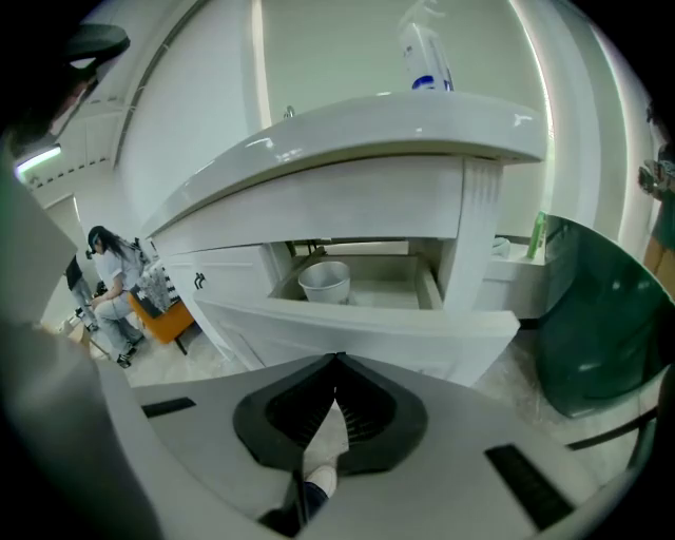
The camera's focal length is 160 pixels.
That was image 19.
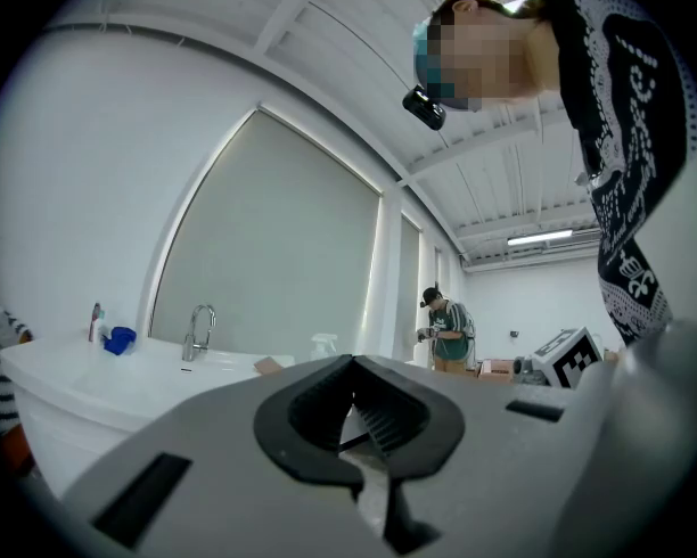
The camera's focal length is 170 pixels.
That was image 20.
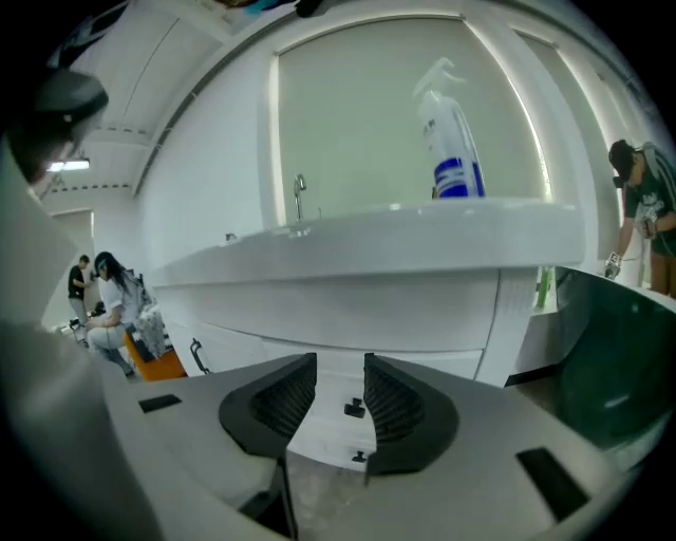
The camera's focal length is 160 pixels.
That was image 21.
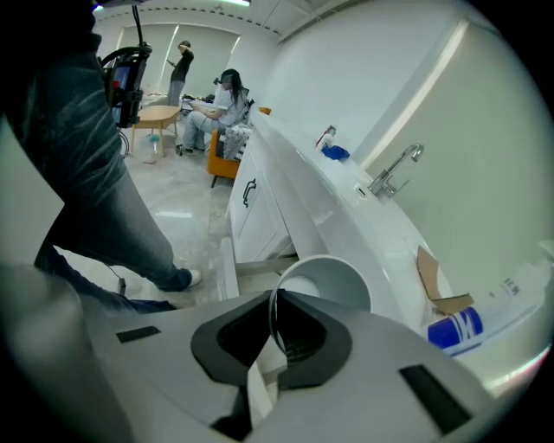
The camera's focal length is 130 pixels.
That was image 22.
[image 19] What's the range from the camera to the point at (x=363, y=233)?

196 mm

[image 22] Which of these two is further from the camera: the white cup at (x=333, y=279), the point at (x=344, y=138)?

the point at (x=344, y=138)

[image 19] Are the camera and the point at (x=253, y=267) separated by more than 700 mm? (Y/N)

N

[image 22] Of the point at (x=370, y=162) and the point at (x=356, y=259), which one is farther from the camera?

the point at (x=370, y=162)

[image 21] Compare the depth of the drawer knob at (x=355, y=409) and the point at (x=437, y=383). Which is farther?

the drawer knob at (x=355, y=409)

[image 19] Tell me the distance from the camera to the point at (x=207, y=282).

387 mm

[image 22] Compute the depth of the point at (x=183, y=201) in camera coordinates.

945 mm

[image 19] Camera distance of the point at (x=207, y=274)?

368 mm

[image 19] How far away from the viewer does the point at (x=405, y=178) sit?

146 mm

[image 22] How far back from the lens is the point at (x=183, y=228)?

812 mm

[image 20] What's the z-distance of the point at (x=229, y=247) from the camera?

897 mm

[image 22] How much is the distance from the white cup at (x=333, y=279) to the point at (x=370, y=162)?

873 mm

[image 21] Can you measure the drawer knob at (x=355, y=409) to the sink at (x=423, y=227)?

235 mm

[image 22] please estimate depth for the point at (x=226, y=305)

73 mm

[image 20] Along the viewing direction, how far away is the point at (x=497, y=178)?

1672 mm

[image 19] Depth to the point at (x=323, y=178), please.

172 mm

